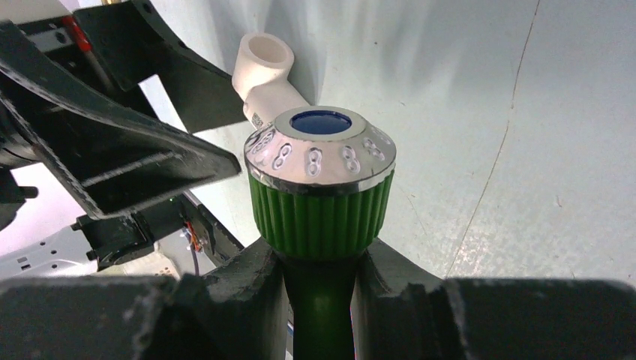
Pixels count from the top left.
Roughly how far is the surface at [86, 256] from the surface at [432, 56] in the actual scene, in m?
0.488 m.

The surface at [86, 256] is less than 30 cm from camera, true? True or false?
False.

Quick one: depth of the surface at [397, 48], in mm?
154 mm.

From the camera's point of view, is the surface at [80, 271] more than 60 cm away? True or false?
False.

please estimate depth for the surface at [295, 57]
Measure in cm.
20.7 cm.

